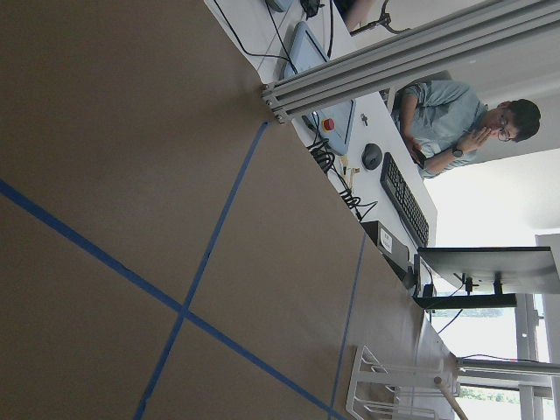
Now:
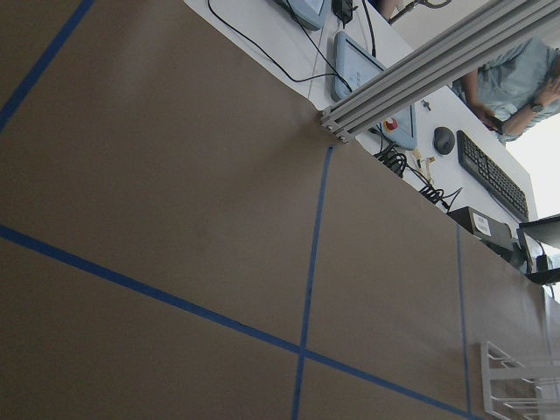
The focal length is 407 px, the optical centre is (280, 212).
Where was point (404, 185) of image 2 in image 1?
[326, 182]
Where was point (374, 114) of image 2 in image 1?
[312, 101]
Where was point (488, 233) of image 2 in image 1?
[390, 250]
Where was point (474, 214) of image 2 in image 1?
[382, 230]
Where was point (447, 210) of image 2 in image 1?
[359, 220]
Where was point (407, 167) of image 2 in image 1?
[333, 169]
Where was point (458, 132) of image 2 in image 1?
[386, 154]
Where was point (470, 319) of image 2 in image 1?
[354, 322]
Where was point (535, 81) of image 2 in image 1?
[461, 129]
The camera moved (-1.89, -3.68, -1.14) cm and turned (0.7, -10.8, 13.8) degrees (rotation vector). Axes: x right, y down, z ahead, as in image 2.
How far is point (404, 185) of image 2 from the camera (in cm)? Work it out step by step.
In image 1: (326, 182)
Lens distortion: small
With the camera's turn undone = (326, 182) rotated by (-0.7, 10.8, -13.8) degrees = (397, 166)
Parallax in y = 166 - 185 = -19 px
Pixels from centre = 166 - 212 = -46 px
Depth = (focal length × move down - pixels from centre × move ahead) / parallax = (407 × (-3.68) - (-46) × (-1.14)) / (-19) = (-1497.76 - 52.44) / (-19) = -1550.2 / (-19) = 81.6 cm
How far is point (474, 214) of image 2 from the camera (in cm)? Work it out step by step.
In image 1: (382, 230)
Lens distortion: small
With the camera's turn undone = (382, 230) rotated by (-0.7, 10.8, -13.8) degrees = (470, 200)
Parallax in y = 200 - 214 = -14 px
Pixels from centre = 200 - 212 = -12 px
Depth = (focal length × move down - pixels from centre × move ahead) / parallax = (407 × (-3.68) - (-12) × (-1.14)) / (-14) = (-1497.76 - 13.68) / (-14) = -1511.44 / (-14) = 108.0 cm
